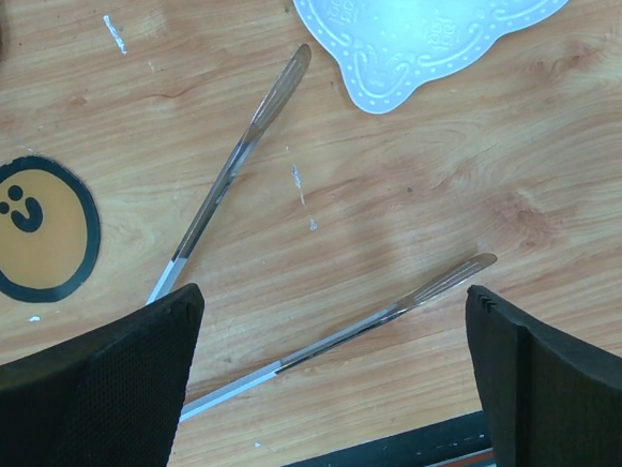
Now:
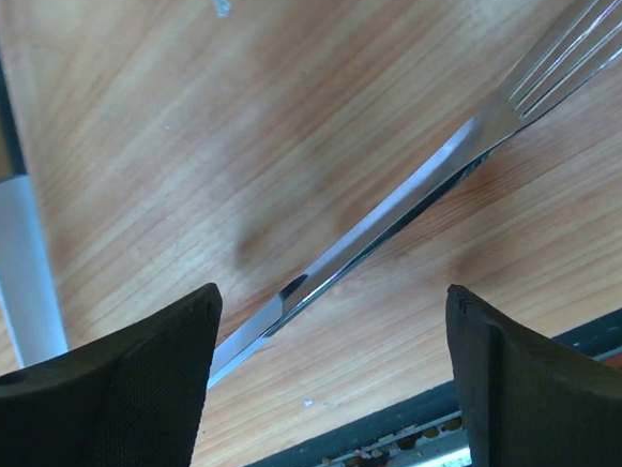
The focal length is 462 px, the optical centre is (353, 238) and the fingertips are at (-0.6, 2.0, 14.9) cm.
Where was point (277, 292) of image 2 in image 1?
[275, 361]
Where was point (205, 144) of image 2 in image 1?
[277, 275]
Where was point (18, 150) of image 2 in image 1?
[192, 247]
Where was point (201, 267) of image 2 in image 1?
[241, 335]
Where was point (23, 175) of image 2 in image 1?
[188, 258]
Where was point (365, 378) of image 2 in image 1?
[300, 434]
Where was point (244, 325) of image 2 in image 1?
[243, 377]
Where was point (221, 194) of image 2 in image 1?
[272, 300]
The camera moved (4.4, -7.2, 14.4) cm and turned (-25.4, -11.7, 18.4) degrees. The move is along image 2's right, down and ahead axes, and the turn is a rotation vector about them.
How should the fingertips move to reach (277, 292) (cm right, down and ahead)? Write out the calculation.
Match in image 1: (275, 361)
Lens distortion: small
Without the rotation = (275, 361) rotated by (25.4, 11.7, -18.4) degrees = (379, 158)
Shift in y = 158 - 292 = -134 px
Pixels from centre = 158 - 238 = -80 px
Depth = (focal length · move down - pixels from centre · move ahead) / shift = (462 · (-7.2) - (-80) · 14.4) / (-134) = (-3326.4 - (-1152)) / (-134) = -2174.4 / (-134) = 16.2 cm
Right of the camera = (x - centre x) · depth / focal length = (277 - 353) · 16.2 / 462 = -2.7 cm
Down from the camera = (y - centre y) · depth / focal length = (292 - 238) · 16.2 / 462 = 1.9 cm
Offset = (right, down, depth) - fingertips = (-2.7, 1.9, 16.2) - (-0.6, 2.0, 14.9) = (-2.1, -0.1, 1.3) cm
Is that point where the fingertips would close? maybe
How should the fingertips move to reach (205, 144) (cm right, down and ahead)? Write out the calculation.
Match in image 1: (277, 275)
Lens distortion: small
Without the rotation = (277, 275) rotated by (25.4, 11.7, -18.4) degrees = (352, 74)
Shift in x = 352 - 205 = 147 px
Pixels from centre = 352 - 353 = -1 px
Depth = (focal length · move right - pixels from centre · move ahead) / shift = (462 · 4.4 - (-1) · 14.4) / 147 = (2032.8 - (-14.4)) / 147 = 2047.2 / 147 = 13.9 cm
Right of the camera = (x - centre x) · depth / focal length = (205 - 353) · 13.9 / 462 = -4.5 cm
Down from the camera = (y - centre y) · depth / focal length = (144 - 238) · 13.9 / 462 = -2.8 cm
Offset = (right, down, depth) - fingertips = (-4.5, -2.8, 13.9) - (-0.6, 2.0, 14.9) = (-3.9, -4.8, -1.0) cm
Is that point where the fingertips would close? no
